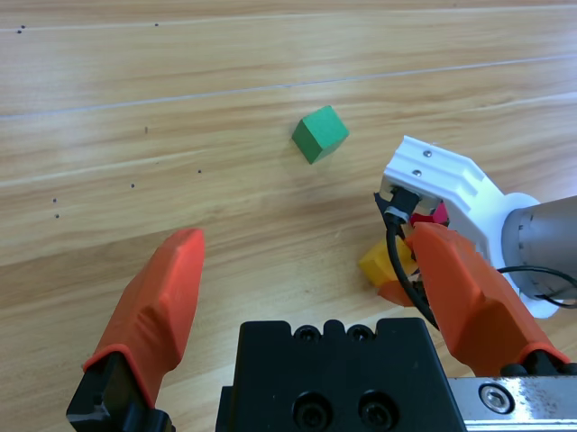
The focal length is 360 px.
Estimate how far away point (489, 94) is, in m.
0.509
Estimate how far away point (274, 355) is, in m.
0.075
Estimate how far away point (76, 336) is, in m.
0.304
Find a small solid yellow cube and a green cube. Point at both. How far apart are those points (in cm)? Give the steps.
Small solid yellow cube: pixel (375, 265), depth ≈ 35.4 cm
Green cube: pixel (319, 134), depth ≈ 37.2 cm
Offset across the image ≈ 14.5 cm
Depth offset = 37.2 − 35.4 = 1.8 cm
Total distance = √(offset across the image² + depth offset²) = √(14.5² + 1.8²) = 14.6 cm
